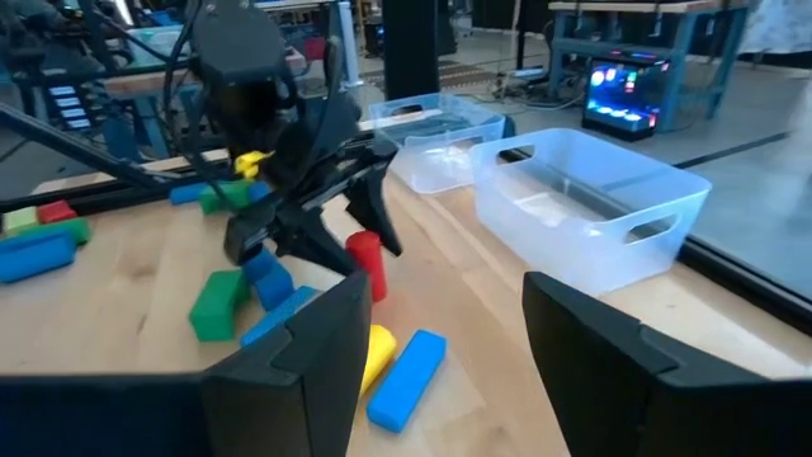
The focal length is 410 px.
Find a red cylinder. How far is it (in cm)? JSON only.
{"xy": [362, 241], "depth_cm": 34.4}
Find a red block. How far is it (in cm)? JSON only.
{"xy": [55, 211], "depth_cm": 53.6}
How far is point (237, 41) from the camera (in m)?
0.28
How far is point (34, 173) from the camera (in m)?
2.79
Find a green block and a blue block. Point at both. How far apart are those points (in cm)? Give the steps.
Green block: pixel (226, 292), depth ~ 35.4 cm
Blue block: pixel (401, 389), depth ~ 27.3 cm
Difference across the image ~ 16.0 cm
Depth difference = 35.4 - 27.3 = 8.1 cm
Straight-line distance = sqrt(difference across the image**2 + depth difference**2) = sqrt(16.0**2 + 8.1**2) = 17.9 cm
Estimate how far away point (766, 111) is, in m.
3.41
